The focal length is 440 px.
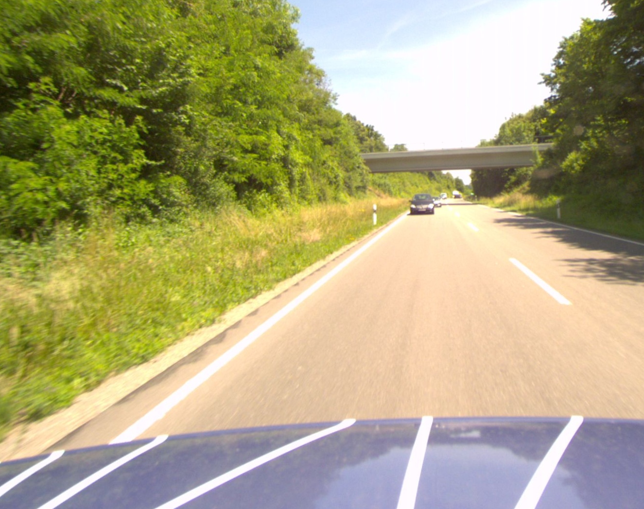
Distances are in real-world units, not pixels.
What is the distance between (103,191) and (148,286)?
482 cm

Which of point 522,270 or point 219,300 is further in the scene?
point 522,270

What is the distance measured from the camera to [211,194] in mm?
15951

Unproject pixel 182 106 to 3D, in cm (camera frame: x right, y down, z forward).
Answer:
(-449, -507, 1603)

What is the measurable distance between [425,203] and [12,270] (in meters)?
26.0

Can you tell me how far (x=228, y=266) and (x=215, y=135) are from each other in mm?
8403

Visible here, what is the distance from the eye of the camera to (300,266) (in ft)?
35.7

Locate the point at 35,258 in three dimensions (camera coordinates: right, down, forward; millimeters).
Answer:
(-4446, -16, 8608)

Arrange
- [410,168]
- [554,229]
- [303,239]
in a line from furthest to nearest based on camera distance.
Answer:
[410,168], [554,229], [303,239]

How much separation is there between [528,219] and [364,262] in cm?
1555

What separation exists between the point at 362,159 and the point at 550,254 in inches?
1662

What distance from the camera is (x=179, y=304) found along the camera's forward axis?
792 cm

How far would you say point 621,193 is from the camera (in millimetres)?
22027

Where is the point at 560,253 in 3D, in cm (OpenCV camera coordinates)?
(626, 4, 1061)

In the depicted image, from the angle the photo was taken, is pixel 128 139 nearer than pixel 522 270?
No

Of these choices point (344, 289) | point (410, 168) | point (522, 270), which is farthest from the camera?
point (410, 168)

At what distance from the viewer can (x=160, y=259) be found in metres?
9.23

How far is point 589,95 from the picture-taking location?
27020 mm

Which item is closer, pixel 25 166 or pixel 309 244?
pixel 25 166

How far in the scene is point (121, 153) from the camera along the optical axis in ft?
39.1

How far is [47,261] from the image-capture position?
8994 millimetres

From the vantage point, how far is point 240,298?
816 cm

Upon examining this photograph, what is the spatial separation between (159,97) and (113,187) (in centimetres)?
250
